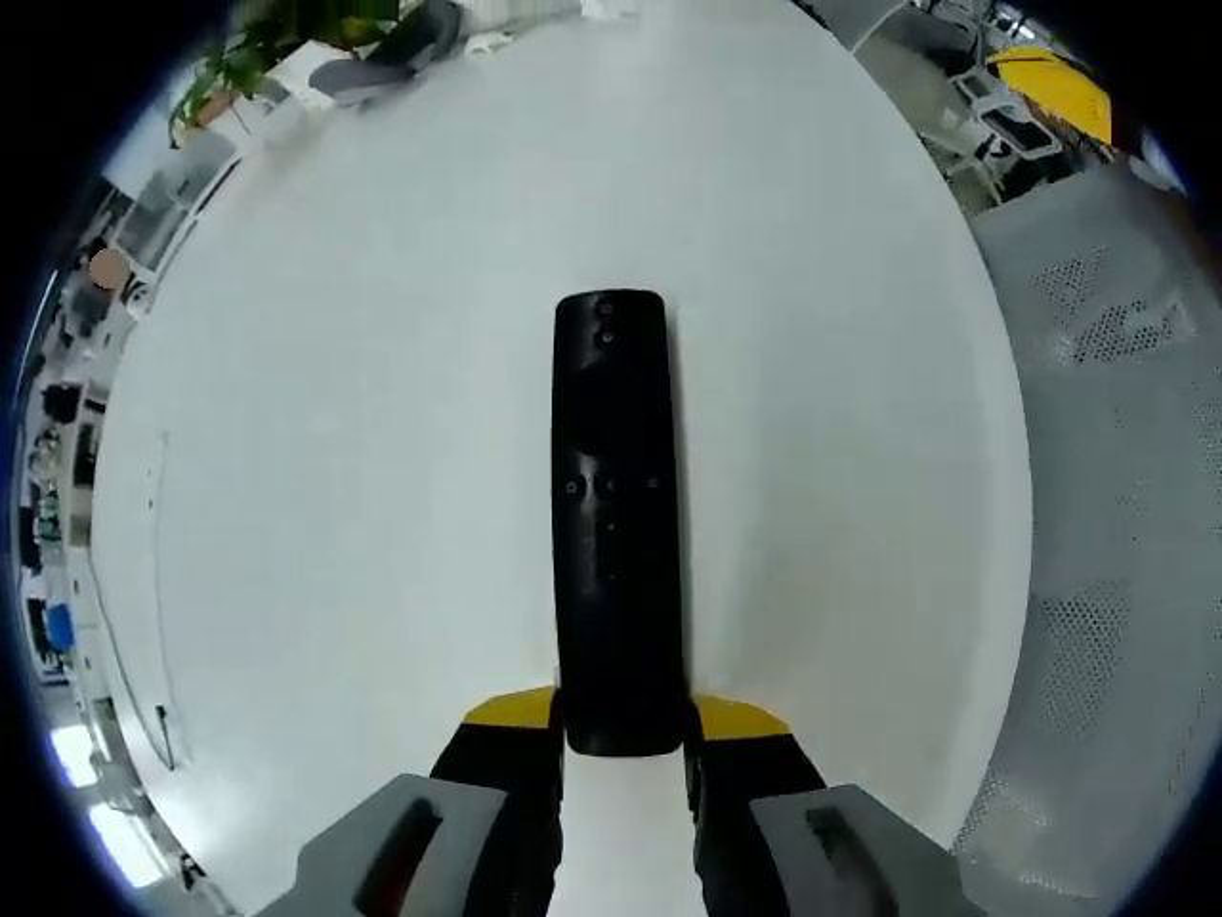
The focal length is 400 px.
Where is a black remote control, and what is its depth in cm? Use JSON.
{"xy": [625, 705], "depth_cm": 10.3}
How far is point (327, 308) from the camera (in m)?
0.146
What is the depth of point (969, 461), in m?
0.123
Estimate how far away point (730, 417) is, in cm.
12.9
